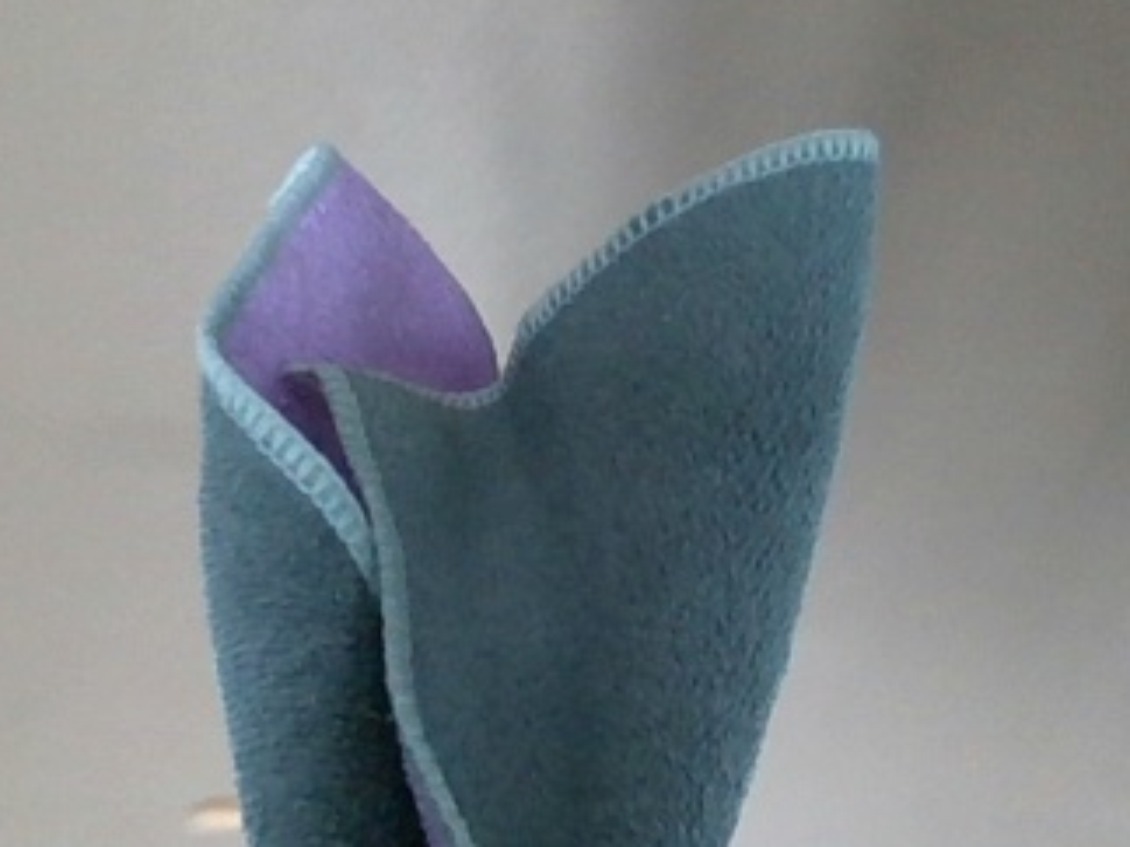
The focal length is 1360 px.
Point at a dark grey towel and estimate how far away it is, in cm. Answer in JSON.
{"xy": [509, 600], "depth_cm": 17.5}
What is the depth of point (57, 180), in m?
0.53
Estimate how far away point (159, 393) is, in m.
0.61
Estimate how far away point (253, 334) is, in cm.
18.1
